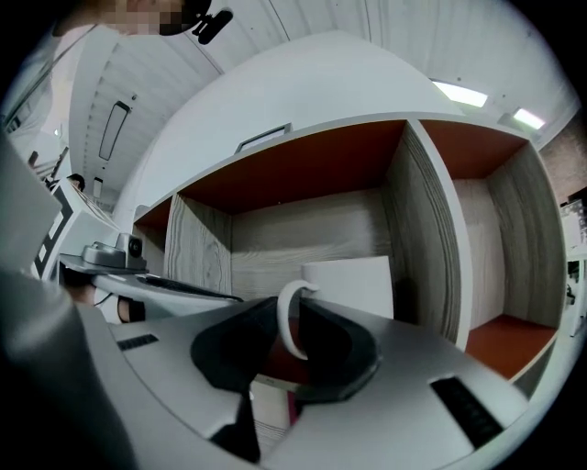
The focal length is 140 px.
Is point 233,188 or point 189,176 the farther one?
point 189,176

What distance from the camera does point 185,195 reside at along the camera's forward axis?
183mm

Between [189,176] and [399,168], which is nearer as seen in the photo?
[399,168]

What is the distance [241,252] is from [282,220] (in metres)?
0.11

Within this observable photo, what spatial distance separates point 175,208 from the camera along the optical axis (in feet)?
0.56

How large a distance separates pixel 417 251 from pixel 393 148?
11.0cm

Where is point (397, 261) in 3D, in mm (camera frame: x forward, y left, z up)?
(161, -143, -40)

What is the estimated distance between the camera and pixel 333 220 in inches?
8.62

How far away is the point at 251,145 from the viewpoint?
306mm

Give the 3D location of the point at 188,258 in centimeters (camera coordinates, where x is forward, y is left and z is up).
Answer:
(18.4, 16.3, -4.2)

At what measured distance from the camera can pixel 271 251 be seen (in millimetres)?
246

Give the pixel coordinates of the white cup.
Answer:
[353,285]

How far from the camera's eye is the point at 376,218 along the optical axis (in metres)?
0.20

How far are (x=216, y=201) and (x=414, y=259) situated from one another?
0.955 feet

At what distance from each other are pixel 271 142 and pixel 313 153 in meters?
0.04

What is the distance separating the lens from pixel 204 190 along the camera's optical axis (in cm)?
18.1

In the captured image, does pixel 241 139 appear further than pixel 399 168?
Yes

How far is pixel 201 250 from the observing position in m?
0.21
